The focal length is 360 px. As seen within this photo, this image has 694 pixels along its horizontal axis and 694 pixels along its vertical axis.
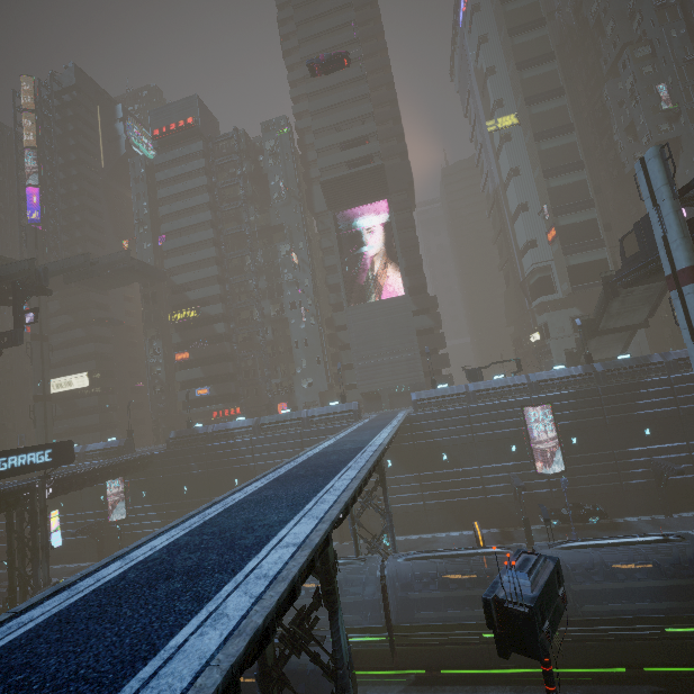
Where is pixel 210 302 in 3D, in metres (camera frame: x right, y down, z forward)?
(-20.80, -6.85, 55.26)

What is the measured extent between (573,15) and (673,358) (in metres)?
73.3

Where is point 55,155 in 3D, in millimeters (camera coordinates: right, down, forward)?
(-51479, -33766, 64324)

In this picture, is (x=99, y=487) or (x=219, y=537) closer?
(x=219, y=537)

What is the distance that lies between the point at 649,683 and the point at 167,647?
80.5 ft

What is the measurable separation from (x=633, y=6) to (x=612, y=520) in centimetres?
7091

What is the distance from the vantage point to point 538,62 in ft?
180

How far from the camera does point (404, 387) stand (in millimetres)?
48738

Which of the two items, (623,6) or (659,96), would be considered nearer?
(659,96)

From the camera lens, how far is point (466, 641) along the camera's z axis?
733 inches

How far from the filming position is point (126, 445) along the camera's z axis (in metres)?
46.0

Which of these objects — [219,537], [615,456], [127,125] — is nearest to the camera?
[219,537]

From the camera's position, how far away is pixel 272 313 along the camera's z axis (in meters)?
55.8

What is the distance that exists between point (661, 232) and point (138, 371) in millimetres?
78035

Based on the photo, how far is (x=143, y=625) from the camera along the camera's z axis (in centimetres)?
499

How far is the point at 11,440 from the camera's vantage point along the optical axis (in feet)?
237

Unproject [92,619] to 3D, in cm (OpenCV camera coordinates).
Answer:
(-383, 410, 542)

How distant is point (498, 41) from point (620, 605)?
76.4m

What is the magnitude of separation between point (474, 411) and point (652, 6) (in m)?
62.1

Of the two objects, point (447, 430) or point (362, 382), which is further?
point (362, 382)

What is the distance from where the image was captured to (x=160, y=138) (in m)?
60.0

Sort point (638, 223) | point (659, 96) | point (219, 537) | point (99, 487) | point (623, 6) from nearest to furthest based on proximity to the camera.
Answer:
point (219, 537), point (638, 223), point (99, 487), point (659, 96), point (623, 6)

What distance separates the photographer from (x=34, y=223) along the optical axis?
62172 mm
